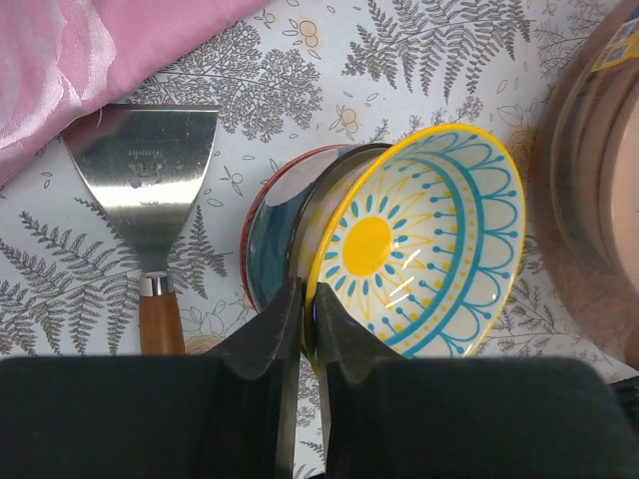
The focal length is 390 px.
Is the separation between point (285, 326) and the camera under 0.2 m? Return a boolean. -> true
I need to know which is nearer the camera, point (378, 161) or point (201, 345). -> Point (378, 161) is closest.
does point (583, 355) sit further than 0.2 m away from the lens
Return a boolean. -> true
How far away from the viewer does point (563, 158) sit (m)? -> That's 0.279 m.
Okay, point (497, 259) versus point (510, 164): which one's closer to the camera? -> The closer one is point (510, 164).
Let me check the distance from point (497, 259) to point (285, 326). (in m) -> About 0.134 m, straight-line.
